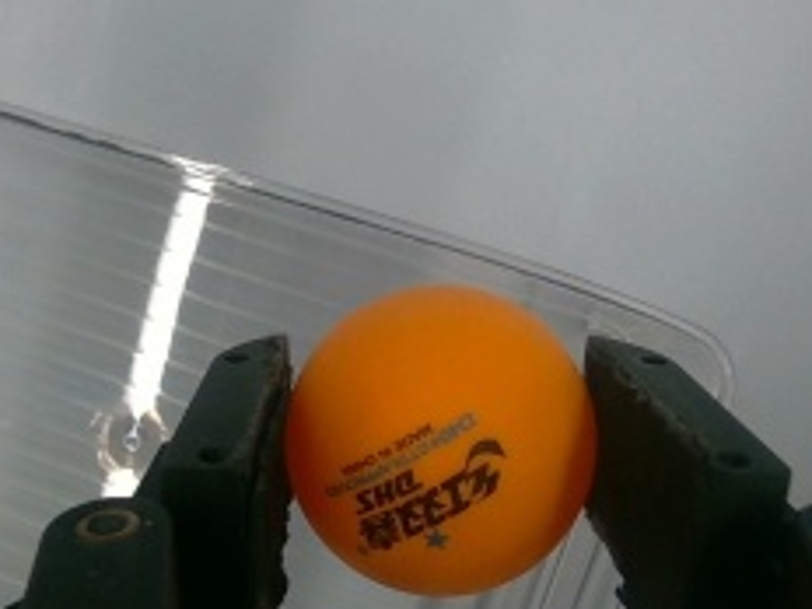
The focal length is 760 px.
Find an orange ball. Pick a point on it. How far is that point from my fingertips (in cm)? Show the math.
Where the fingertips would meet: pixel (435, 400), depth ~ 11.4 cm
Orange ball: pixel (439, 439), depth ~ 7.5 cm
Forward = object depth - fingertip depth = 7.5 - 11.4 = -3.9 cm
Right of the fingertips ~ -0.3 cm
Down from the fingertips ~ 0.1 cm
Straight-line distance = sqrt(forward**2 + right**2 + down**2) = sqrt((-3.9)**2 + (-0.3)**2 + 0.1**2) = 3.9 cm
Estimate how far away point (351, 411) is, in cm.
7.9
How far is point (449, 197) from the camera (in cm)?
21.2
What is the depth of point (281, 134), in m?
0.216
